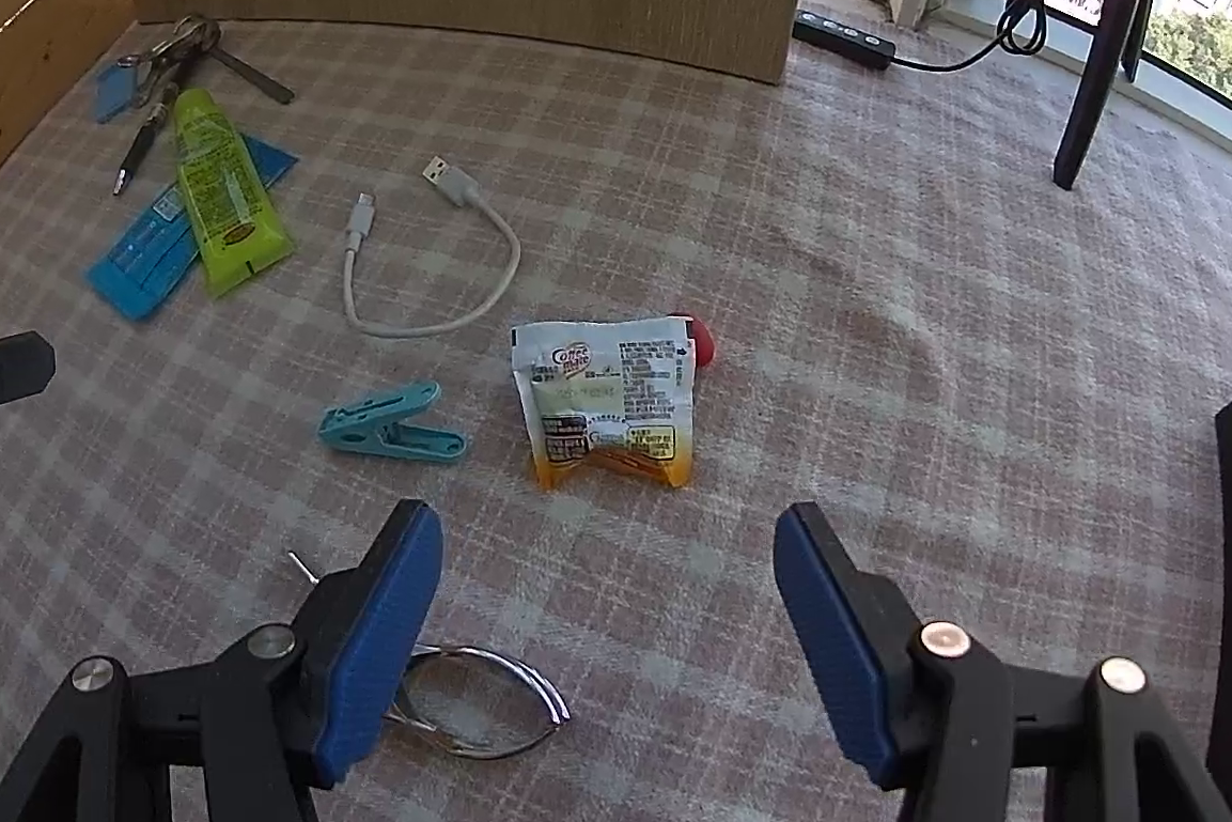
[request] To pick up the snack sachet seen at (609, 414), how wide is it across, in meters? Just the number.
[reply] 0.06
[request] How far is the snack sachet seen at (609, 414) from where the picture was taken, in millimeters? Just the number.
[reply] 208
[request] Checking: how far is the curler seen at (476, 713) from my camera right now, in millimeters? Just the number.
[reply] 178
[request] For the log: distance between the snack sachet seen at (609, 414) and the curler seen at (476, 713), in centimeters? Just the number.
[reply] 11
